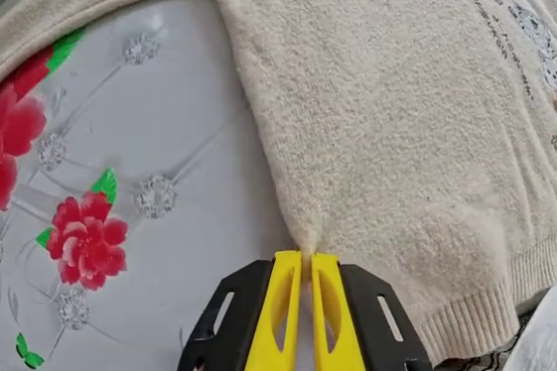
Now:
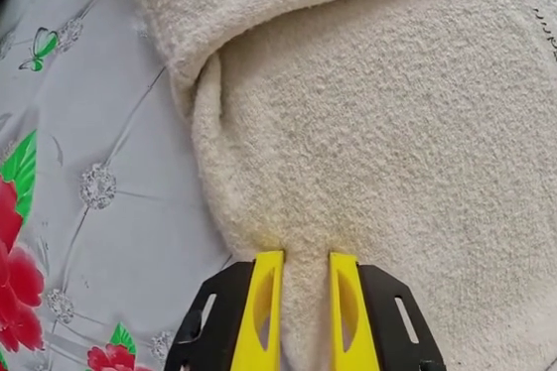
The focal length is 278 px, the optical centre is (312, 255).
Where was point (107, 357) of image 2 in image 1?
[79, 209]
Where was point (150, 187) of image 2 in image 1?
[184, 55]
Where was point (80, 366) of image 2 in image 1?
[42, 224]
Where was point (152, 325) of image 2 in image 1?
[143, 168]
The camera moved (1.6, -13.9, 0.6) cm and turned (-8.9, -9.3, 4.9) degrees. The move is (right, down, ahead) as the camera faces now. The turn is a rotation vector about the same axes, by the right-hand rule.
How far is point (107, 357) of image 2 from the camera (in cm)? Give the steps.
In image 1: (79, 209)
Lens distortion: too large to triangulate
Depth ~ 19.1 cm
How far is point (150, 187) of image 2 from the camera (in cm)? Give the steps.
In image 1: (184, 55)
Lens distortion: too large to triangulate
Depth ~ 16.4 cm
